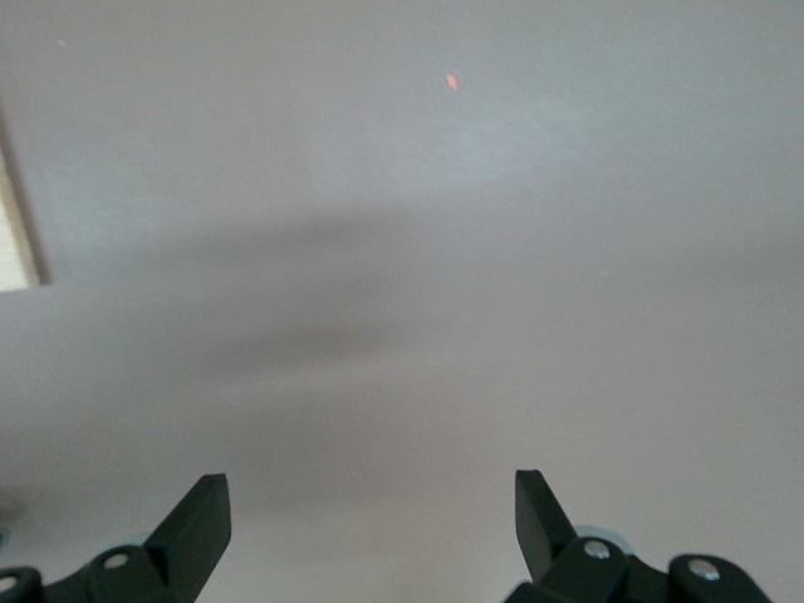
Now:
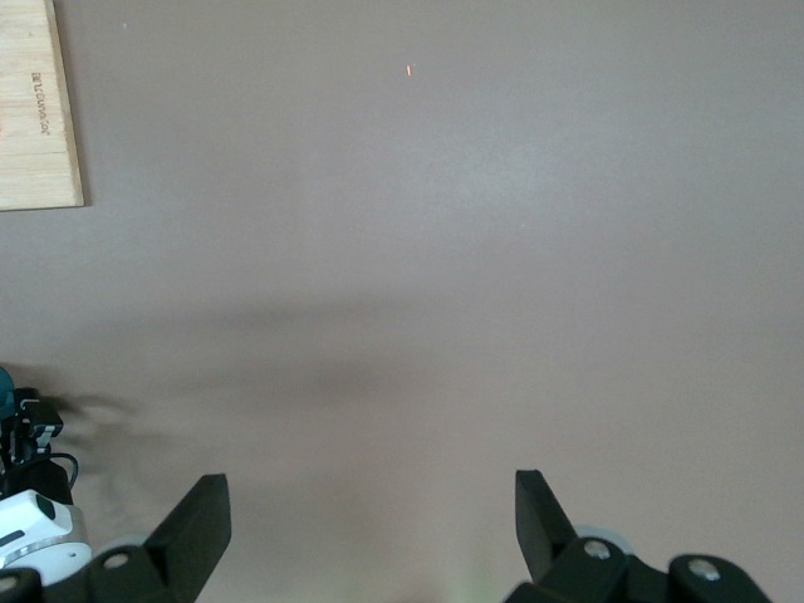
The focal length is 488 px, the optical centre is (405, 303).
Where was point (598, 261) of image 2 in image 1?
[696, 313]
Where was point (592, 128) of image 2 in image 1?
[690, 147]
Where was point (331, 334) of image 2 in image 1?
[368, 421]
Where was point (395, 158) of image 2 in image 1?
[437, 202]
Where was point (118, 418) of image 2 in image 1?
[117, 532]
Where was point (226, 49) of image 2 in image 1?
[204, 71]
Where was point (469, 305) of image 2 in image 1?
[537, 376]
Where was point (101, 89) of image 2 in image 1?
[42, 135]
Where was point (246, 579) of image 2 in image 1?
out of view
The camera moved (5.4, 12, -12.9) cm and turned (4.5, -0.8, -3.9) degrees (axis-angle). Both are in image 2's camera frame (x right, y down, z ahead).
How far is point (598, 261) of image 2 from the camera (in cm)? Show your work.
Match in image 1: (696, 313)
Lens distortion: small
With the camera's turn undone = (696, 313) rotated by (-4.5, 0.8, 3.9) degrees = (705, 372)
Shift in y = 372 - 261 = 111 px
Pixels from centre = 372 - 303 = 69 px
Depth = (focal length * move down - pixels from centre * move ahead) / shift = (488 * 12 - 69 * (-12.9)) / 111 = (5856 - (-890.1)) / 111 = 6746.1 / 111 = 60.8 cm
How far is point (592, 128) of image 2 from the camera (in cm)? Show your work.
Match in image 1: (690, 147)
Lens distortion: small
With the camera's turn undone = (690, 147) rotated by (-4.5, 0.8, 3.9) degrees = (702, 207)
Shift in x = 702 - 592 = 110 px
Pixels from centre = 702 - 405 = 297 px
Depth = (focal length * move right - pixels from centre * move ahead) / shift = (488 * 5.4 - 297 * (-12.9)) / 110 = (2635.2 - (-3831.3)) / 110 = 6466.5 / 110 = 58.8 cm
